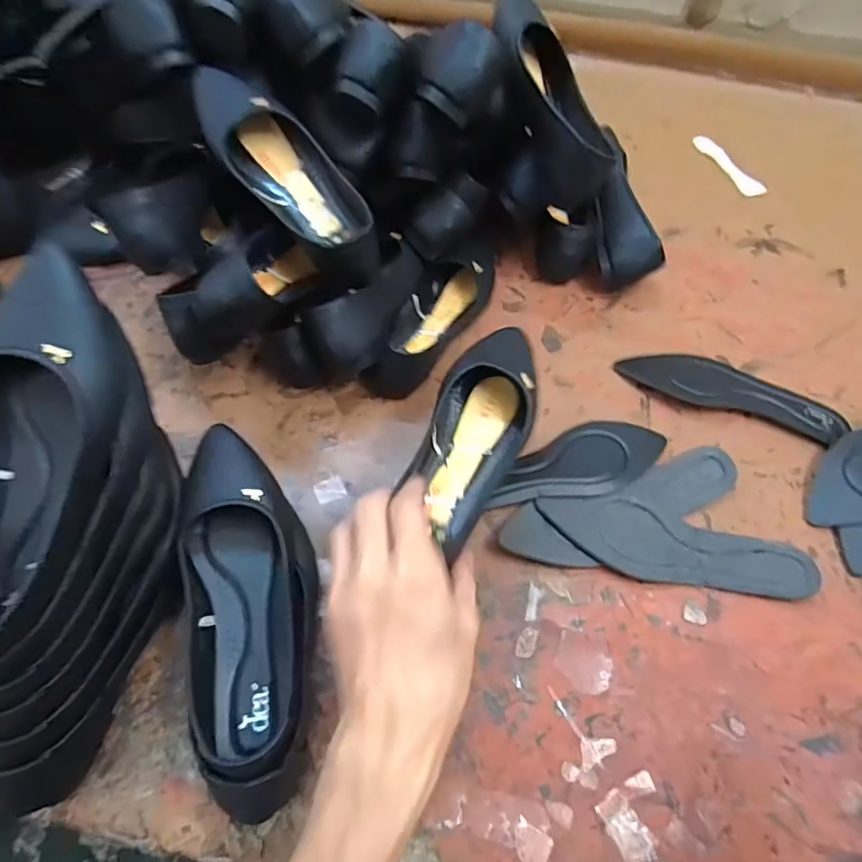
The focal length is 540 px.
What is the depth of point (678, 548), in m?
0.480
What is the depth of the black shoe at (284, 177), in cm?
51.4
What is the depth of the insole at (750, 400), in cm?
58.3
